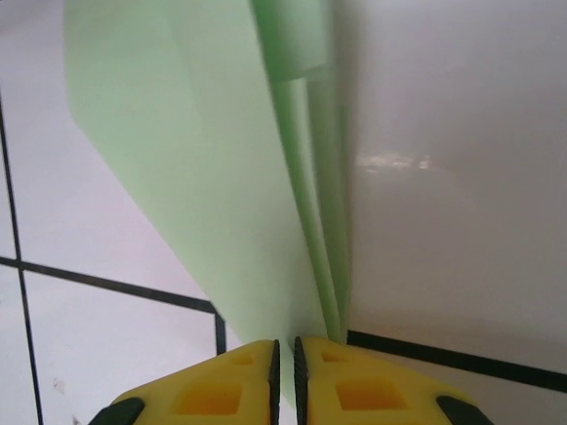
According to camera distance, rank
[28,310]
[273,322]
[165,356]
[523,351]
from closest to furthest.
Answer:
1. [523,351]
2. [273,322]
3. [165,356]
4. [28,310]

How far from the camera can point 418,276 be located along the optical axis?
85 millimetres

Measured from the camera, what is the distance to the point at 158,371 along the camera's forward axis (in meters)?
0.128

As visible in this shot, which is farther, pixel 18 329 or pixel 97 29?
pixel 18 329

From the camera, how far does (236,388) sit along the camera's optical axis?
67 millimetres

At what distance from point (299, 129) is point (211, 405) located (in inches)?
2.38

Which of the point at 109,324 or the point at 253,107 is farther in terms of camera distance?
the point at 109,324

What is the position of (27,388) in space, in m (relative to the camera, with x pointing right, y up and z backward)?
(-0.114, -0.079, -0.169)

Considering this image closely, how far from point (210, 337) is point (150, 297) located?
2.5 cm

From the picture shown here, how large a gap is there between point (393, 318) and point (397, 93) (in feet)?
0.164

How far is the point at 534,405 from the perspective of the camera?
0.078m

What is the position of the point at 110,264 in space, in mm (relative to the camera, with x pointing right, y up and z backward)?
(-59, -18, -130)

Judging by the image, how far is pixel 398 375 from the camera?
0.070 metres

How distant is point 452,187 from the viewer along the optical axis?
3.10 inches

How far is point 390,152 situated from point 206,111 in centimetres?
4.9

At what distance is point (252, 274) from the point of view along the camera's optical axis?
10.4cm

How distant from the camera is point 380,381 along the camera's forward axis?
0.069 meters

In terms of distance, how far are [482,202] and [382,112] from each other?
0.027 meters

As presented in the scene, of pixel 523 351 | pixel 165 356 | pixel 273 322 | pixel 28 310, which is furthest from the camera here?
pixel 28 310

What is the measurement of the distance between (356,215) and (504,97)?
0.037 meters

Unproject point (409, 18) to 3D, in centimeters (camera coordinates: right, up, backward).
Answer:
(2.5, 3.9, -7.8)

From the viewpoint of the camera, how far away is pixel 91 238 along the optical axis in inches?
5.22

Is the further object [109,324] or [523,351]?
[109,324]
